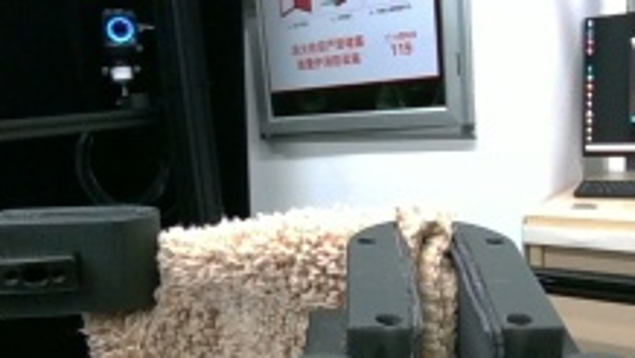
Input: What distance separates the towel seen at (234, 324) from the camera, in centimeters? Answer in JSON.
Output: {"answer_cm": 13.7}
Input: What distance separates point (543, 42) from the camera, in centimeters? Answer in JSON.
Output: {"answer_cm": 142.6}
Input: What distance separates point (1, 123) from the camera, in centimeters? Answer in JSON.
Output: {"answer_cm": 128.9}
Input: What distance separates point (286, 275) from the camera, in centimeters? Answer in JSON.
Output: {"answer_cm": 12.2}
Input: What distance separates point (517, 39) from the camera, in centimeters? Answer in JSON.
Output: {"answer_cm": 133.1}
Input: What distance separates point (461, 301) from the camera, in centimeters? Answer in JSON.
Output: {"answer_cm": 9.1}
